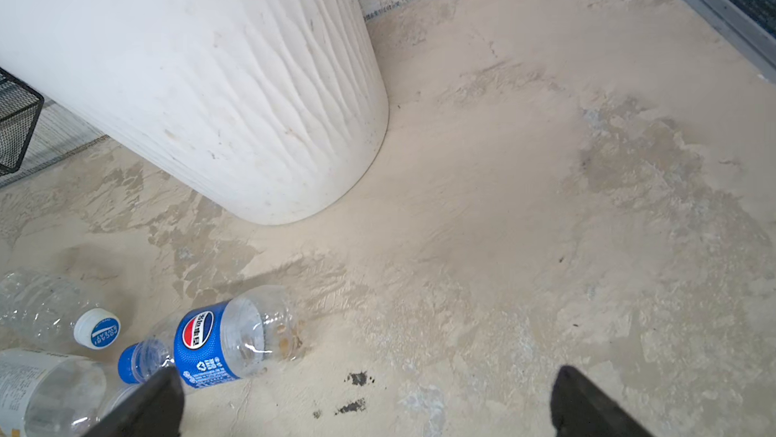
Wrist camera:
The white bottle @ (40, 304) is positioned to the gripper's left.
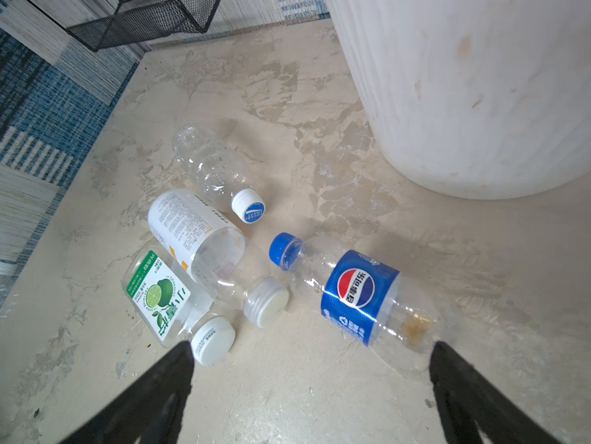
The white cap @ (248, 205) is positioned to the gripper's left.
